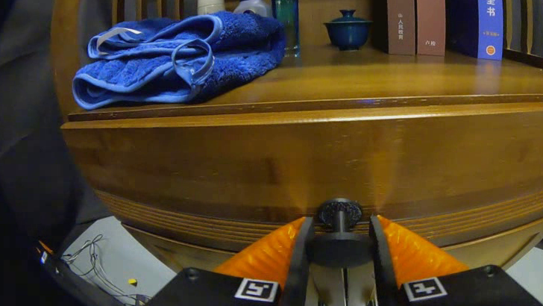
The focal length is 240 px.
Prompt: Give the pixel coordinates of the worktop.
Response: <383, 77>

Prompt: Locate any drawer and estimate the distance from the camera (cm).
Response: <338, 162>, 11.8 cm

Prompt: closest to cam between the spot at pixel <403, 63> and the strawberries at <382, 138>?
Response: Not in view.

Prompt: Give an estimate of the distance between the spot at pixel <407, 26> and the spot at pixel <165, 78>. (in cm)
Response: ~27.6 cm.

Prompt: Estimate the camera's range to the spot at pixel <310, 106>. (in cm)
Response: ~11.9 cm.

Prompt: From where this photo was taken, how far away is the small lidded blue bowl? (in cm)
Response: ~28.3 cm.

